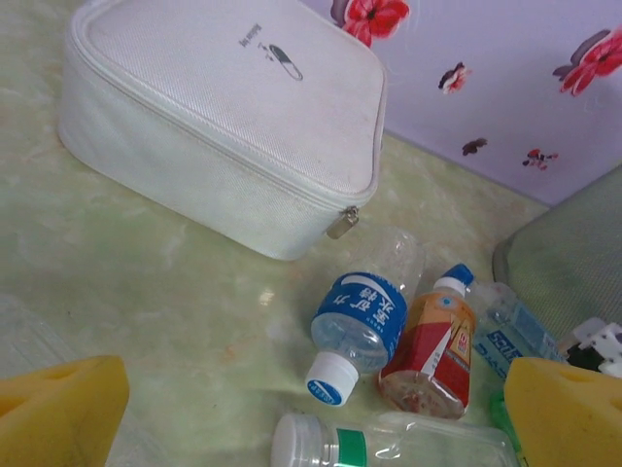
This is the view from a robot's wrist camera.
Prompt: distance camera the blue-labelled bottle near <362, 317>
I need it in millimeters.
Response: roughly 257 millimeters

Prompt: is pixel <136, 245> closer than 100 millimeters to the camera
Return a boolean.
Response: false

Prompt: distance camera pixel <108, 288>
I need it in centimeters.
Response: roughly 24.1 centimeters

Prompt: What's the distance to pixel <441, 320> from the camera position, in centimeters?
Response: roughly 30.9 centimeters

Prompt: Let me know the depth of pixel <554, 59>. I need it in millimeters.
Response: roughly 508 millimeters

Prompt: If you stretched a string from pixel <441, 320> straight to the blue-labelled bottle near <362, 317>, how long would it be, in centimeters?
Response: roughly 8.9 centimeters

